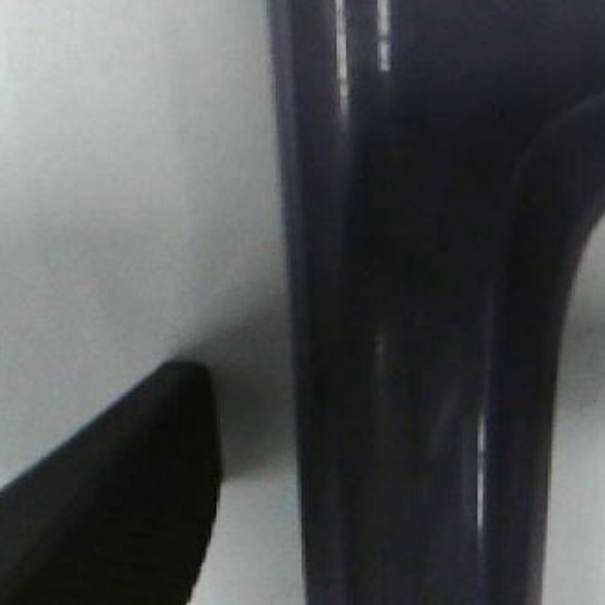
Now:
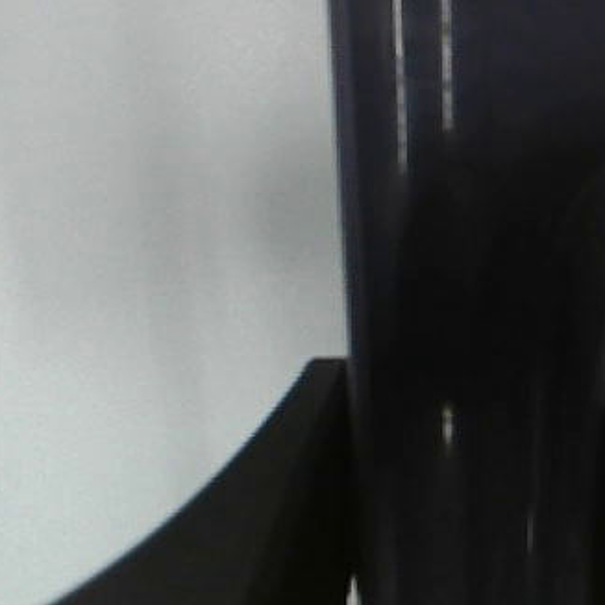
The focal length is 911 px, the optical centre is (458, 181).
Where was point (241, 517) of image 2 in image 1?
on the gripper
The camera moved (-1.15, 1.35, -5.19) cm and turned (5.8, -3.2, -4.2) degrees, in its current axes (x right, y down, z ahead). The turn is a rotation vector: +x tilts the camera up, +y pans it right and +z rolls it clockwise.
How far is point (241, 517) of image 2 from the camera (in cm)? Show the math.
Same point in image 1: it moves with the camera, so can't triangulate
Depth by eye ≈ 8.0 cm
